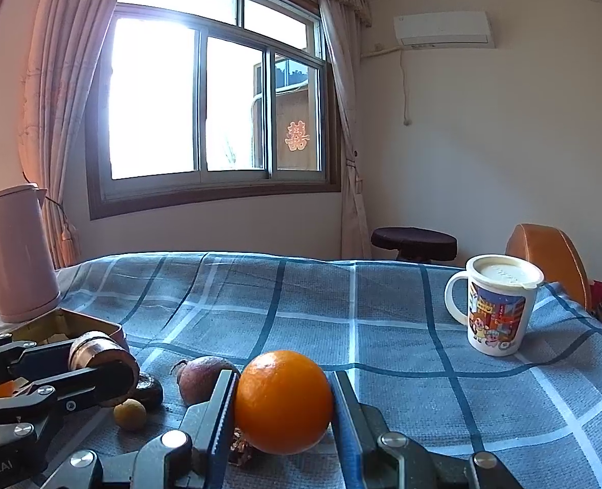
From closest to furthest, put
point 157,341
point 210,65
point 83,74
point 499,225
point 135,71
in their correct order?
1. point 157,341
2. point 83,74
3. point 135,71
4. point 210,65
5. point 499,225

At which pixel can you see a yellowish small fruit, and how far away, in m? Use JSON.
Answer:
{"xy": [130, 414], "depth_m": 0.185}

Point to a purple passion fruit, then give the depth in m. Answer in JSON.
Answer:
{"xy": [206, 378], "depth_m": 0.205}

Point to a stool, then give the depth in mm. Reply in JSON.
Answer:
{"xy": [414, 242], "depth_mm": 1925}

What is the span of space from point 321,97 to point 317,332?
2.279 meters

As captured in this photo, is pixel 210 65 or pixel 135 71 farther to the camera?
pixel 210 65

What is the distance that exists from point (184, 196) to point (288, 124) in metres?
1.059

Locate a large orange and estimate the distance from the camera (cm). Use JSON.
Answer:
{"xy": [282, 406], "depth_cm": 8.9}

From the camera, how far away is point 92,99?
98.9 centimetres

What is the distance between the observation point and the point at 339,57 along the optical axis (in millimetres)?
2071

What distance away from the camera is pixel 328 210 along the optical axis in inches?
94.34

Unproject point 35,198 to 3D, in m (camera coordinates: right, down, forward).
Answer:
(-0.450, -0.104, 0.393)

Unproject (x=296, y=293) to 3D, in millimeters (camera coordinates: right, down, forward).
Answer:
(-6, 66, 423)

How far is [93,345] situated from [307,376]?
110 mm

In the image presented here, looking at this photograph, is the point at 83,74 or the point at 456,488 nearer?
the point at 456,488

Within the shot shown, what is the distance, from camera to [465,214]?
2.175m

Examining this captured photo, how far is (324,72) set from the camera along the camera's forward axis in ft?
7.273

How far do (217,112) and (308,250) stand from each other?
3.718ft

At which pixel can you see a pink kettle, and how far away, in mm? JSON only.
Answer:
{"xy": [14, 253], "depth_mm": 362}

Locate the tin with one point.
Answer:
[93, 327]

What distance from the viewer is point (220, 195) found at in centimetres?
159.7

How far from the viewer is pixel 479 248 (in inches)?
84.25

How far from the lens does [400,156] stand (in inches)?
95.24
